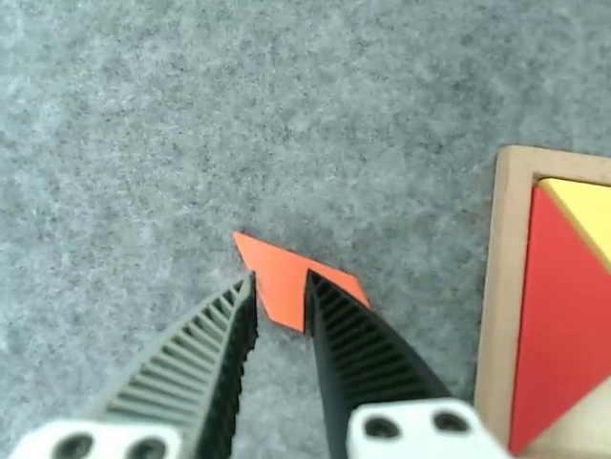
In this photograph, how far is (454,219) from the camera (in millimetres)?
154

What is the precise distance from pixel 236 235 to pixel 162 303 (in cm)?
3.6

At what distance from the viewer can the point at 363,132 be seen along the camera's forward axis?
0.514 ft

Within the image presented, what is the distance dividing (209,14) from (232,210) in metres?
0.074

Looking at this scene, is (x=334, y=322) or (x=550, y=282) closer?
(x=334, y=322)

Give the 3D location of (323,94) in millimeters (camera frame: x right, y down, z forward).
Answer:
(7, -52, 158)

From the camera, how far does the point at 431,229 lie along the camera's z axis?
15.3 centimetres

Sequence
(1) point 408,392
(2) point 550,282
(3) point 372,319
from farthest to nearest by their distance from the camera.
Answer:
(2) point 550,282, (3) point 372,319, (1) point 408,392

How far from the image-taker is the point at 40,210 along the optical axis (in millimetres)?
155

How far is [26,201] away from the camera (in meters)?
0.155

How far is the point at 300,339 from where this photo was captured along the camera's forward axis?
0.150 meters

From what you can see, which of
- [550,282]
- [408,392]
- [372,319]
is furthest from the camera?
[550,282]

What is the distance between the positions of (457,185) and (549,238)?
0.034m

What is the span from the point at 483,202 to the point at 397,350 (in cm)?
8.2

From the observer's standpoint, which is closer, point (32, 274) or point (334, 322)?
point (334, 322)

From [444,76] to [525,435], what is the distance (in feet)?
0.414

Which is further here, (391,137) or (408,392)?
(391,137)

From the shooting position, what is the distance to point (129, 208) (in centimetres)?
15.5

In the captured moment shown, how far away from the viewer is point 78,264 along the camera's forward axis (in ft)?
0.504

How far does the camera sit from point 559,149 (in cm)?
15.5

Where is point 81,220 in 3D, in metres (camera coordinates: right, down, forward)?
(-0.080, -0.006, 0.155)

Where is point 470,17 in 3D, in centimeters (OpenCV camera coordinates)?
(6.2, -8.1, 16.0)

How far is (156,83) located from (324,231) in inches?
3.24
